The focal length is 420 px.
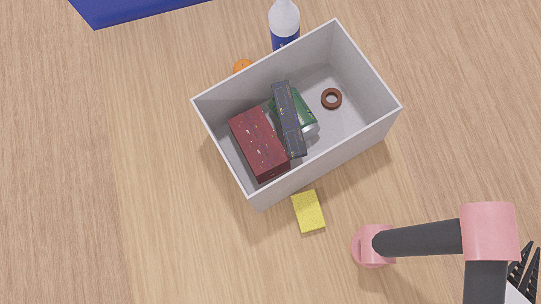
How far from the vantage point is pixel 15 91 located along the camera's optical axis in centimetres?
224.6

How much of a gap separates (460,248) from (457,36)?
1.80 meters

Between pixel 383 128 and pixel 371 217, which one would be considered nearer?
pixel 383 128

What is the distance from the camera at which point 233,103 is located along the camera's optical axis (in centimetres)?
105.4

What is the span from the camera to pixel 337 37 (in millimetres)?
1003

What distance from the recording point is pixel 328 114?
1126mm

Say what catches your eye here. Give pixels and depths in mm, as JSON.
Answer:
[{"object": "sponge", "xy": [308, 211], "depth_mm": 1030}, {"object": "box", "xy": [259, 144], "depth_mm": 1035}]

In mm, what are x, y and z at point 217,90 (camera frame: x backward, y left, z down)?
(-952, 120, -138)

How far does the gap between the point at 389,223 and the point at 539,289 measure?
1.21 m

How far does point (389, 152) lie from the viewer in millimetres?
1089

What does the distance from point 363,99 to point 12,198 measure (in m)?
1.85

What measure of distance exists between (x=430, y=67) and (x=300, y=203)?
140.9cm

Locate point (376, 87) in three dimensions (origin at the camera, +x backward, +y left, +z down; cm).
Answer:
(-94.8, -23.8, -14.6)

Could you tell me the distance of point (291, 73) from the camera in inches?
42.79

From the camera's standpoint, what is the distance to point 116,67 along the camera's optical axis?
121.6 cm

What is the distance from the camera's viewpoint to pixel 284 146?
1111 millimetres

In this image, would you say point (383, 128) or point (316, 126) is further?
point (316, 126)

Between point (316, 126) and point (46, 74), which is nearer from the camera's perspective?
point (316, 126)
